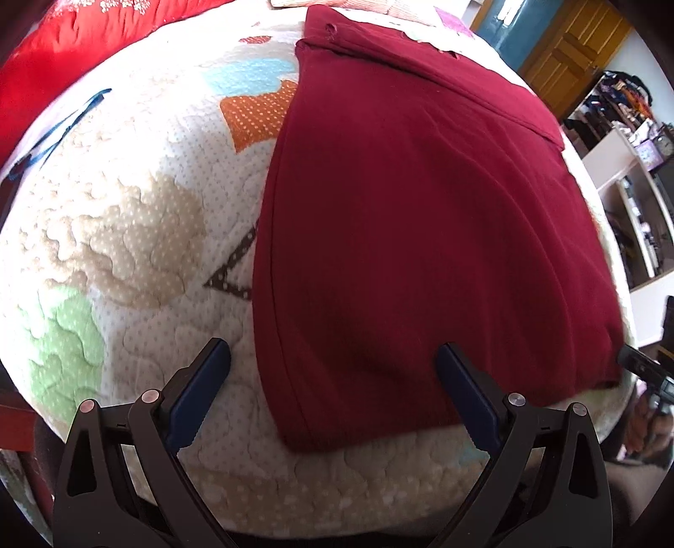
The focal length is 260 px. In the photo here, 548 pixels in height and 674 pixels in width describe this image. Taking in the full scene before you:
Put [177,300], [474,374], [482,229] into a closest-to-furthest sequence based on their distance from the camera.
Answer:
[474,374] → [177,300] → [482,229]

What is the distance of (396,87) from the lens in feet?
0.609

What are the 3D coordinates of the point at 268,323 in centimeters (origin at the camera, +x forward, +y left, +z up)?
(10.4, 2.7, -1.9)

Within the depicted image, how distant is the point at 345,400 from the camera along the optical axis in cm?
10.1

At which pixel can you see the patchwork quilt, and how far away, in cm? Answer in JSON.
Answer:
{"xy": [127, 219], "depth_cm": 11.1}

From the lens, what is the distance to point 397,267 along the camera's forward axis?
12.2 cm

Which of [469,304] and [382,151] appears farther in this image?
[382,151]

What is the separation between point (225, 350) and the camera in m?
0.099

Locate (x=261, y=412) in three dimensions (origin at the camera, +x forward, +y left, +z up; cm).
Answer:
(9.8, 3.1, -5.8)

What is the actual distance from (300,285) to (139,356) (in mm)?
85

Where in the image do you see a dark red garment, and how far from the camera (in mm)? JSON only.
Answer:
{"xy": [421, 202], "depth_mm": 138}

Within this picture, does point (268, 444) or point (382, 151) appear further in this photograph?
point (382, 151)

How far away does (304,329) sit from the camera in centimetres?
10.5

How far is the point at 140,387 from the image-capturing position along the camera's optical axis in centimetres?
8.8

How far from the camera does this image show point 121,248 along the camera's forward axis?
0.348 ft

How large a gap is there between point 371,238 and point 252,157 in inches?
3.42

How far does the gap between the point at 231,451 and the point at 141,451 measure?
0.058 meters

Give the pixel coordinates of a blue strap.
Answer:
(55, 131)

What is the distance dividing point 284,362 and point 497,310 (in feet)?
0.389

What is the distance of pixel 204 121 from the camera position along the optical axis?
0.145m
